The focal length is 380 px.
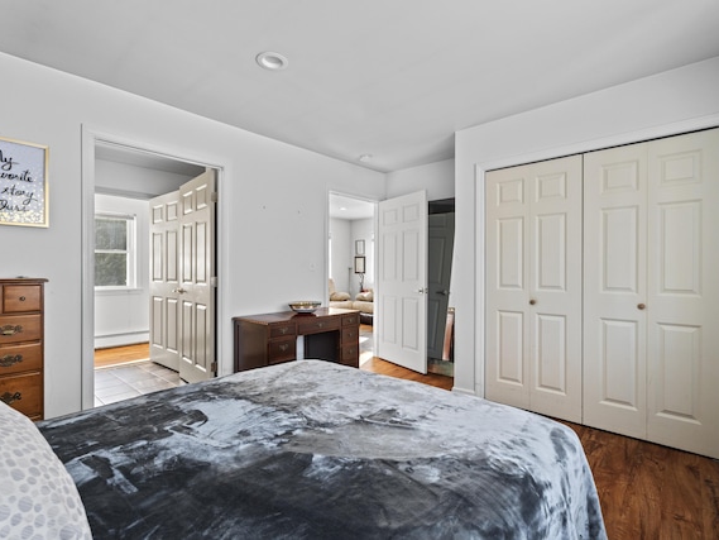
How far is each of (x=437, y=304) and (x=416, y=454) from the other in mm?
3499

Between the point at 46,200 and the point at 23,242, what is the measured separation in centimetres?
29

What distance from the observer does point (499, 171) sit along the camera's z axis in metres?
3.20

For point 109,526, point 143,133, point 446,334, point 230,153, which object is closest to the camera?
point 109,526

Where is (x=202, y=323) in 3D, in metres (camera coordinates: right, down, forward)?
(-1.45, 0.49, 3.56)

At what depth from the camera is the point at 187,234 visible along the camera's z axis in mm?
3853

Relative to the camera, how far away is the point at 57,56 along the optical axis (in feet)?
7.59

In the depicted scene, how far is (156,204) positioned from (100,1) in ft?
9.90

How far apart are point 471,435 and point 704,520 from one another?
62.3 inches

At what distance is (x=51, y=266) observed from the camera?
2.46 meters

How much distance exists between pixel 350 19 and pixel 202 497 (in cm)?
210

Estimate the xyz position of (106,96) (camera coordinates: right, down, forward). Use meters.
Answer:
(-1.75, -1.20, 2.67)

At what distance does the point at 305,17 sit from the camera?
6.30 ft

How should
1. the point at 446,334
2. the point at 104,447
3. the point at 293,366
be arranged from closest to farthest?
the point at 104,447
the point at 293,366
the point at 446,334

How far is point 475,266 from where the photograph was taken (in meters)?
3.33

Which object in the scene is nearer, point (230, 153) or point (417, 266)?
point (230, 153)

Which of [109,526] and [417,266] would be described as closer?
[109,526]

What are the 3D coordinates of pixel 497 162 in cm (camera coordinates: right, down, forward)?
(117, -91, 318)

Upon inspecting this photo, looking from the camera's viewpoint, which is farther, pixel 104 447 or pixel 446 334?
pixel 446 334

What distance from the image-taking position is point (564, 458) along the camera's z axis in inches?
42.3

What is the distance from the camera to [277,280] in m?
3.75

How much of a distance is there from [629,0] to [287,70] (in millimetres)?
1866

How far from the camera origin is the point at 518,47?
214cm
